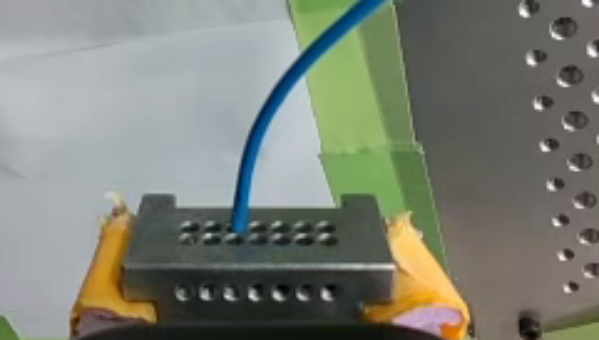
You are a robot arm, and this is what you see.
Q: distance from camera to the spot at (x=48, y=83)?
A: 0.347 m.
Q: Which is further into the scene, the small perforated metal block at (x=262, y=256) or the spot at (x=8, y=48)?
A: The spot at (x=8, y=48).
Q: Quick check: how far is the small perforated metal block at (x=262, y=256) from the spot at (x=8, y=48)?
A: 0.270 m.
Q: From the spot at (x=252, y=110), how far is the spot at (x=48, y=83)?
A: 0.104 m.
Q: Estimate the distance between the camera and the spot at (x=351, y=165).
A: 0.326 m.
Q: What distance is the spot at (x=463, y=33) from the camera at?
A: 0.276 m.
Q: Which one is farther, camera-wise: the spot at (x=252, y=110) or the spot at (x=585, y=75)?
A: The spot at (x=252, y=110).
Q: Does the spot at (x=259, y=26) lie beyond 0.2 m of the camera? True or false?
A: True.
